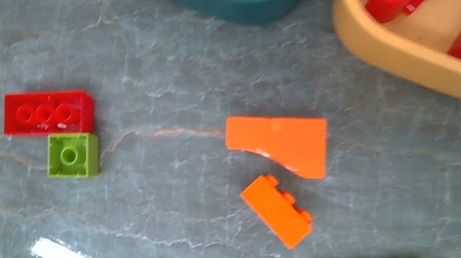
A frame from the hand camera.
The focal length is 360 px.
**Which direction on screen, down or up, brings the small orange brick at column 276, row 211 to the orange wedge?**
up

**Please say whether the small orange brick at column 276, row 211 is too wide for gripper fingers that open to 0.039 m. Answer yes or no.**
no

